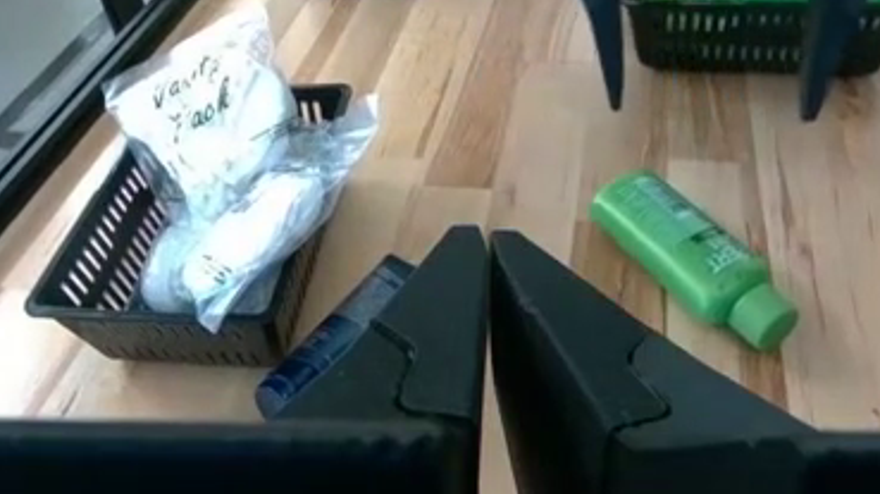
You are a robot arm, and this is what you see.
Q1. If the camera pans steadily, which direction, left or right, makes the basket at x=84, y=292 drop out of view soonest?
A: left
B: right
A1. B

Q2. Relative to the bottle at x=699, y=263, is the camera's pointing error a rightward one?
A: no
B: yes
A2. A

